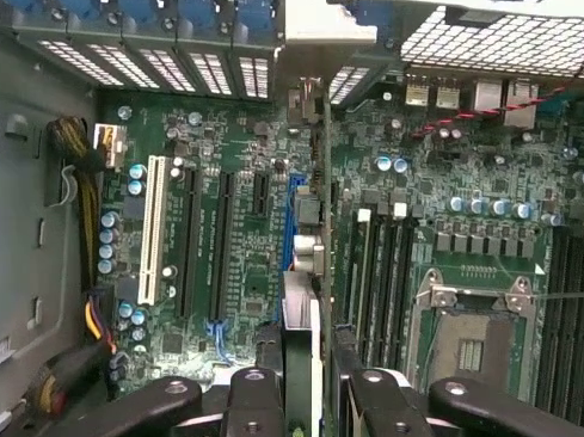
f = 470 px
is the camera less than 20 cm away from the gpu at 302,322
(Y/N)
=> Y
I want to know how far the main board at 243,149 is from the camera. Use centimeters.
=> Roughly 28.0 cm.
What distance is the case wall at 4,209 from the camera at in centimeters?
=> About 18.8 cm from the camera.
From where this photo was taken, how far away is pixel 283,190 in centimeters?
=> Maybe 28.3 cm.
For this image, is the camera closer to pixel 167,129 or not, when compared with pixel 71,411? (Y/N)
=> N
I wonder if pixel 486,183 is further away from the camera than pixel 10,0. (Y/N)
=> Y
